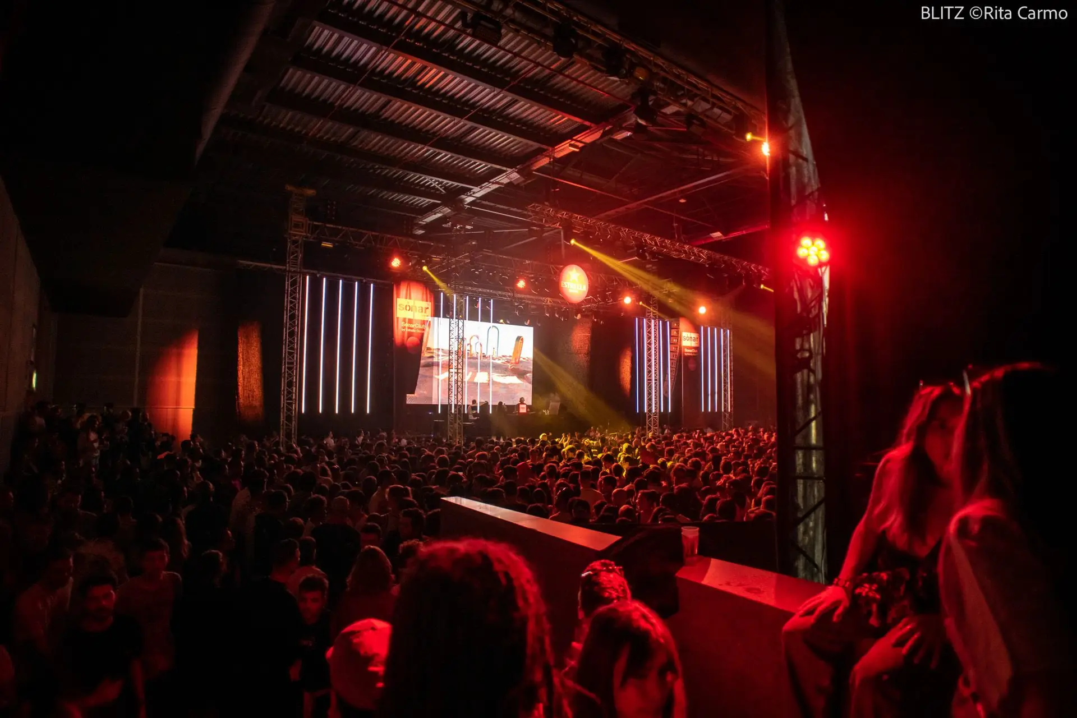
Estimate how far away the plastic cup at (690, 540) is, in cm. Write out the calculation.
Opposite edges: (690, 525), (691, 558)
Real span ≈ 15.2 cm
Span in pixels = sqrt((691 - 690)^2 + (558 - 525)^2) = 33 px
Focal length ≈ 620 px
Distance from the camera = focal length * real span / span in pixels = 620 * 15.2 / 33 = 285.6 cm
